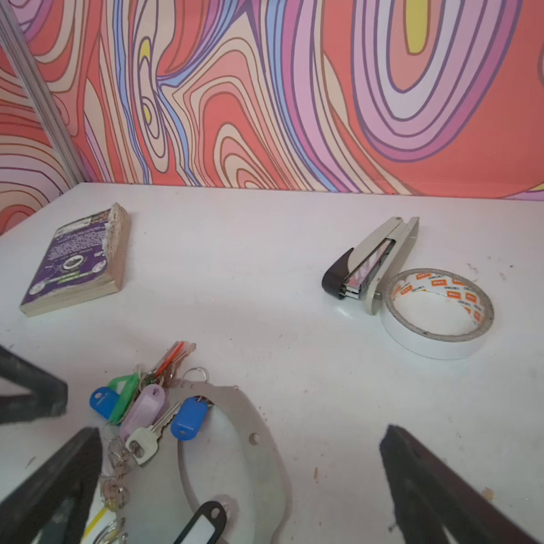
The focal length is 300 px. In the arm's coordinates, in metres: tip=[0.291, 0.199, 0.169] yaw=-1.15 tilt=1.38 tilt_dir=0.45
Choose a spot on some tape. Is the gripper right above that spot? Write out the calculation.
Tape: pixel (437, 313)
Going straight down, the gripper lands: below the image
Gap right in the image: about 0.182 m
Gap up in the image: about 0.174 m
Image right, in the arm's axes = (cos(yaw), sin(yaw)) = (cos(-1.15), sin(-1.15)) = (0.408, -0.913)
Image up, in the arm's axes = (-sin(yaw), cos(yaw)) = (0.913, 0.408)
Move = gap right * image right + gap up * image up = 0.182 * (0.408, -0.913) + 0.174 * (0.913, 0.408) = (0.233, -0.095) m
New position = tip + move = (0.291, 0.199) + (0.233, -0.095) = (0.524, 0.104) m
Length of the move = sqrt(0.233^2 + (-0.095)^2) = 0.252 m
Lined up (within 0.02 m)? 0.252 >= 0.02, so no
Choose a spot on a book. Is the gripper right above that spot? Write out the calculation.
Book: pixel (79, 263)
Going straight down, the gripper lands: below the image
Gap right in the image: about -0.251 m
Gap up in the image: about 0.316 m
Image right, in the arm's axes = (cos(yaw), sin(yaw)) = (cos(-1.15), sin(-1.15)) = (0.408, -0.913)
Image up, in the arm's axes = (-sin(yaw), cos(yaw)) = (0.913, 0.408)
Move = gap right * image right + gap up * image up = -0.251 * (0.408, -0.913) + 0.316 * (0.913, 0.408) = (0.186, 0.358) m
New position = tip + move = (0.291, 0.199) + (0.186, 0.358) = (0.477, 0.557) m
Length of the move = sqrt(0.186^2 + 0.358^2) = 0.403 m
Lined up (within 0.02 m)? 0.403 >= 0.02, so no
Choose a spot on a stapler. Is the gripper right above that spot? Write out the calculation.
Stapler: pixel (380, 250)
Going straight down, the gripper lands: below the image
Gap right in the image: about 0.152 m
Gap up in the image: about 0.251 m
Image right, in the arm's axes = (cos(yaw), sin(yaw)) = (cos(-1.15), sin(-1.15)) = (0.408, -0.913)
Image up, in the arm's axes = (-sin(yaw), cos(yaw)) = (0.913, 0.408)
Move = gap right * image right + gap up * image up = 0.152 * (0.408, -0.913) + 0.251 * (0.913, 0.408) = (0.291, -0.036) m
New position = tip + move = (0.291, 0.199) + (0.291, -0.036) = (0.582, 0.163) m
Length of the move = sqrt(0.291^2 + (-0.036)^2) = 0.293 m
Lined up (within 0.02 m)? 0.293 >= 0.02, so no
